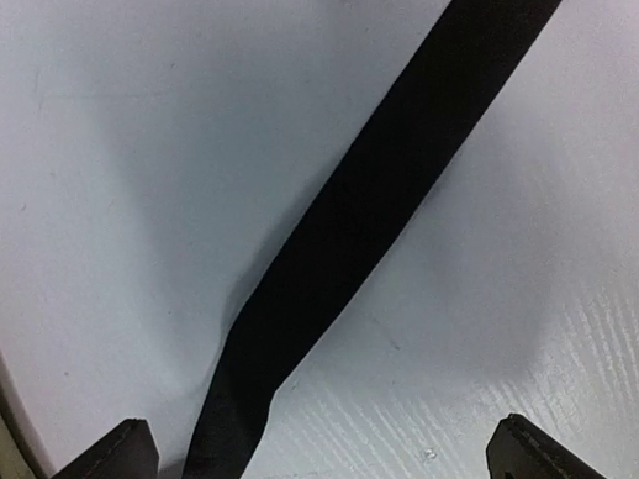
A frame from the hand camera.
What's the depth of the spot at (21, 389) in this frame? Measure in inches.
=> 7.3 in
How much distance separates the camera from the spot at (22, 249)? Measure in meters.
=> 0.162 m
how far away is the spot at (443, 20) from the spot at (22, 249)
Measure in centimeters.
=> 19.1 cm
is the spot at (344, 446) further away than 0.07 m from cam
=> yes
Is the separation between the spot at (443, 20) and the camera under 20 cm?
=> yes
